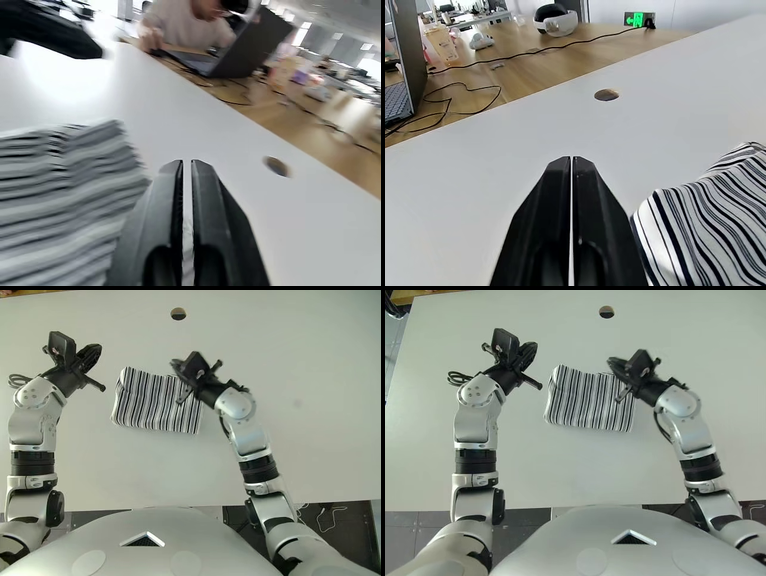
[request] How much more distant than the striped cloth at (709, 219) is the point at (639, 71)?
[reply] About 267 millimetres.
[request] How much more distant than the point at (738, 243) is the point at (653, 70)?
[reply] About 271 millimetres.
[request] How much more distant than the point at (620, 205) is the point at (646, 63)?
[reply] About 372 millimetres.
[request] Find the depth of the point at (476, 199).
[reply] About 208 millimetres.
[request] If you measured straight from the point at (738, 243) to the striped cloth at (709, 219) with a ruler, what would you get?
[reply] About 22 millimetres.
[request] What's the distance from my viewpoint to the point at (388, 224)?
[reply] About 199 millimetres.
